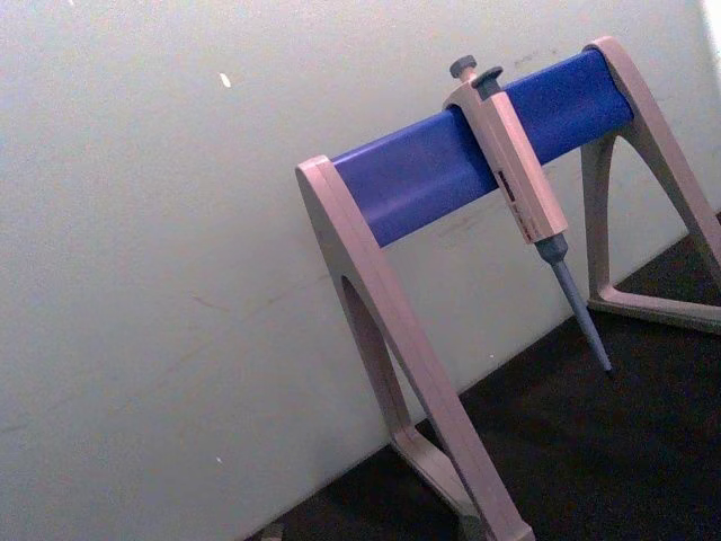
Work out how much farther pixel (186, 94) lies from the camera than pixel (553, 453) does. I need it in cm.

5.9 centimetres

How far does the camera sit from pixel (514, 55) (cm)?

40.1 centimetres

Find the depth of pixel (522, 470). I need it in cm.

26.4 centimetres

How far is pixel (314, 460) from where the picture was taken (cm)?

41.9 centimetres

